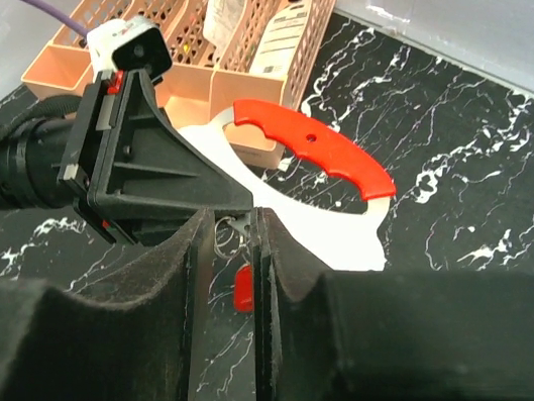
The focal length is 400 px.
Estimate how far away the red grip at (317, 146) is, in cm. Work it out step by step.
Physical size: about 11.2 cm
Edge pixels: (239, 100), (395, 192)
Size in the image = sqrt((395 - 239)^2 + (192 - 100)^2) = 181 px
Distance from the camera = focal length * physical size / size in the image = 400 * 11.2 / 181 = 24.8 cm
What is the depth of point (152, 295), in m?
0.064
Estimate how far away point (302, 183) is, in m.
0.457
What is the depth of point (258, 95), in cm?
45.2
